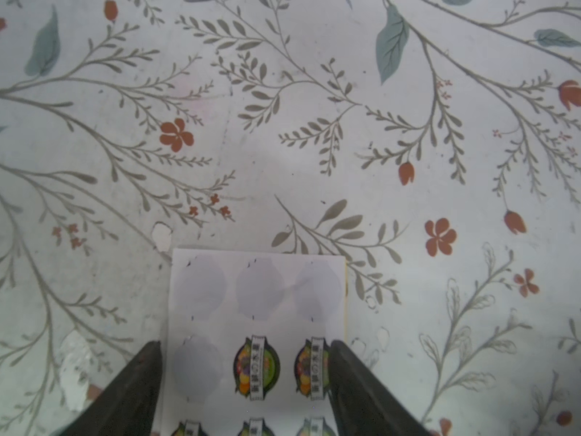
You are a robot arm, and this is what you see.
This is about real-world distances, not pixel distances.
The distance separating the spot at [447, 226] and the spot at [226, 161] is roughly 10 cm.
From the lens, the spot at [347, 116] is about 11 cm away.
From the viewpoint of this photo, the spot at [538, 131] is 13 cm away.
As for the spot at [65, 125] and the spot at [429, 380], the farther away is the spot at [429, 380].
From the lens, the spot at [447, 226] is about 12 cm away.
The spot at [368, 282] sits 11 cm from the camera.
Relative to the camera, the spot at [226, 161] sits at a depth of 10 cm.
